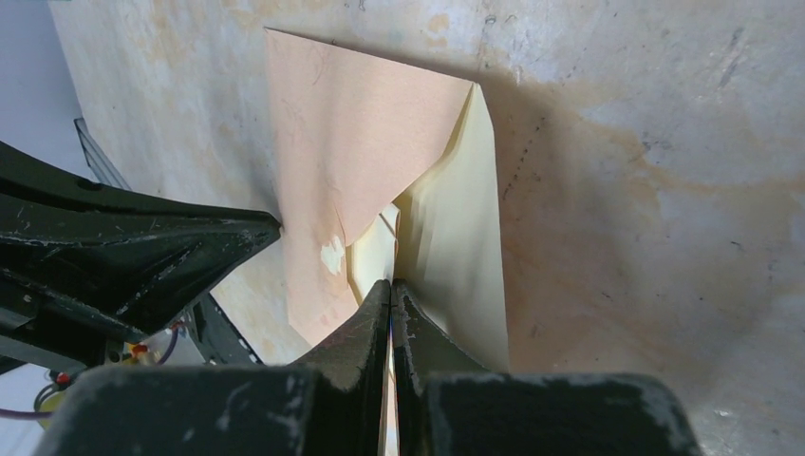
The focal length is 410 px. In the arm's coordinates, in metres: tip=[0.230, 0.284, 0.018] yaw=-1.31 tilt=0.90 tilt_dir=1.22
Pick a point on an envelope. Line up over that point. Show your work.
Envelope: at (383, 137)
Spot straight below the gripper: (403, 281)
Gap right in the image ≈ -0.002 m
Gap up in the image ≈ 0.053 m
Image right, in the arm's axes = (cos(yaw), sin(yaw)) = (cos(-1.31), sin(-1.31)) = (0.258, -0.966)
Image up, in the arm's axes = (-sin(yaw), cos(yaw)) = (0.966, 0.258)
Move = gap right × image right + gap up × image up = -0.002 × (0.258, -0.966) + 0.053 × (0.966, 0.258) = (0.051, 0.016) m
Goal = tip + move = (0.230, 0.284) + (0.051, 0.016) = (0.281, 0.300) m
Distance to move = √(0.051² + 0.016²) = 0.053 m
Lined up to begin with (within 0.02 m)? 0.053 ≥ 0.02, so no
